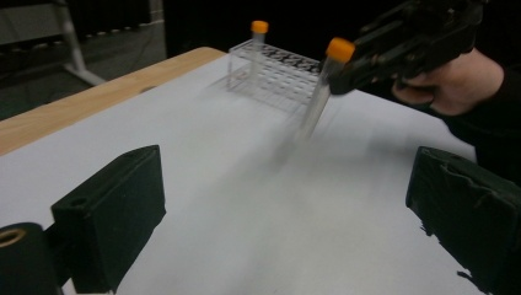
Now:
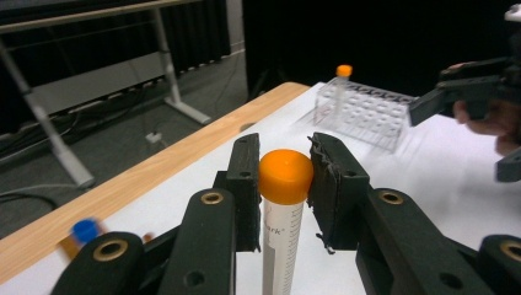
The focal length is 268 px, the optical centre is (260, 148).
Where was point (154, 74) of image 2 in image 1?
[44, 32]
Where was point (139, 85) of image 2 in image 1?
[24, 45]
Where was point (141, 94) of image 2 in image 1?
[30, 56]
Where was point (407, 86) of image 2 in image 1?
hidden
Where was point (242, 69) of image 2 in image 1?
[164, 40]
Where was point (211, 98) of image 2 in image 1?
[126, 69]
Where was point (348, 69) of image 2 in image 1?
[264, 25]
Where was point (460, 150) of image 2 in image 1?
[370, 121]
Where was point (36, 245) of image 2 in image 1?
out of view
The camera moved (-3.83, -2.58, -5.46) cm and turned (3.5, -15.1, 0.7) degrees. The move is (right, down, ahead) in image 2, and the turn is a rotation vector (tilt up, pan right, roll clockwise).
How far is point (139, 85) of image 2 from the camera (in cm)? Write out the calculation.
Same point in image 1: (24, 45)
Lens distortion: small
Without the rotation = (24, 45) rotated by (-3.5, 15.1, -0.7) degrees = (130, 80)
Shift in x = 130 - 139 = -9 px, too small to triangulate
Depth by eye ≈ 214.7 cm
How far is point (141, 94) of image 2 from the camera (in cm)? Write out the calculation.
Same point in image 1: (30, 56)
Lens distortion: small
Without the rotation = (30, 56) rotated by (-3.5, 15.1, -0.7) degrees = (134, 89)
Shift in x = 134 - 141 = -7 px, too small to triangulate
Depth by eye ≈ 209.1 cm
